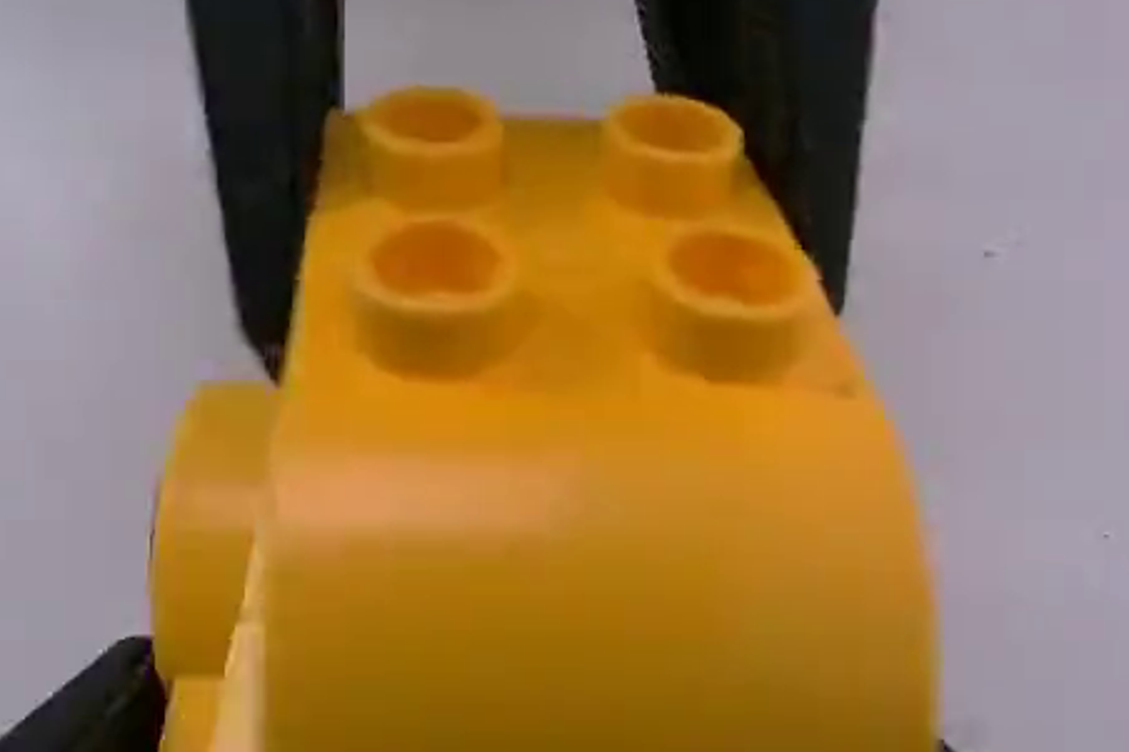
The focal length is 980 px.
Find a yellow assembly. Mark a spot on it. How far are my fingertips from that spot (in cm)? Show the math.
Where the fingertips would meet: pixel (474, 690), depth ≈ 9.5 cm
Yellow assembly: pixel (590, 598), depth ≈ 4.4 cm
Ahead = object depth - fingertip depth = 4.4 - 9.5 = -5.1 cm
Right of the fingertips ≈ 0.5 cm
Down from the fingertips ≈ -2.3 cm
Straight-line distance = √(ahead² + right² + down²) = √((-5.1)² + 0.5² + (-2.3)²) = 5.6 cm
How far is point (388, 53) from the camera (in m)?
0.216
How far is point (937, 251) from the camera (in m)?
0.170
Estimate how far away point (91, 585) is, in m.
0.117
